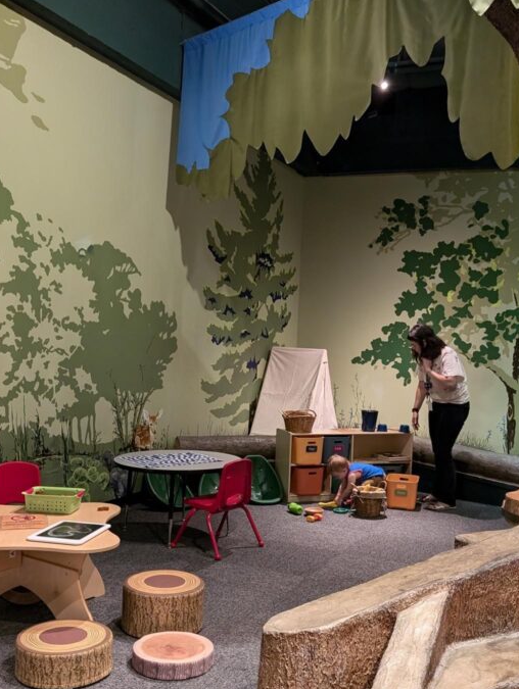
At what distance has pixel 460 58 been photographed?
4102 mm

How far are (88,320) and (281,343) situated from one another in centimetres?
297

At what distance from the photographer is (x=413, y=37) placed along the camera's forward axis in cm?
430

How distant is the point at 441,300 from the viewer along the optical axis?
7342 mm

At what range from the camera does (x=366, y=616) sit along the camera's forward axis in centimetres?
224

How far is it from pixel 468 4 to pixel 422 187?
352cm

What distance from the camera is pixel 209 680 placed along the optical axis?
2762 millimetres

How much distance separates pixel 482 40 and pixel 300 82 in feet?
4.41

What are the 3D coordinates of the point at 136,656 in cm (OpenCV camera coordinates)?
(-51, 128, 281)

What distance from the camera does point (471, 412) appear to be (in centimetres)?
713

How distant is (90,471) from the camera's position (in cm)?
529

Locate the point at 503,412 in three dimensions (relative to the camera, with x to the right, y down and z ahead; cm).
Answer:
(242, 68, 697)

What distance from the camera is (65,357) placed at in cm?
514

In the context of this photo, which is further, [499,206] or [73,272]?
[499,206]

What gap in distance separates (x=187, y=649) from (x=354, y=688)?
2.87 ft

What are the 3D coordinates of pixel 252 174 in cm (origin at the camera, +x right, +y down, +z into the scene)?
(-7, -170, 728)

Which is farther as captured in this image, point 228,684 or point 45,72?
point 45,72

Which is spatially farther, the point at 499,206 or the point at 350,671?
the point at 499,206

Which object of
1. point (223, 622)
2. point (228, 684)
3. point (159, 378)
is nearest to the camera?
point (228, 684)

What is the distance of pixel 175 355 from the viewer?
6304 millimetres

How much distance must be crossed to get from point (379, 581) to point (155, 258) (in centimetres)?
406

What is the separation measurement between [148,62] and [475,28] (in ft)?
8.74

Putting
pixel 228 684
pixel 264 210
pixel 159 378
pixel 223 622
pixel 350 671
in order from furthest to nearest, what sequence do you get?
1. pixel 264 210
2. pixel 159 378
3. pixel 223 622
4. pixel 228 684
5. pixel 350 671
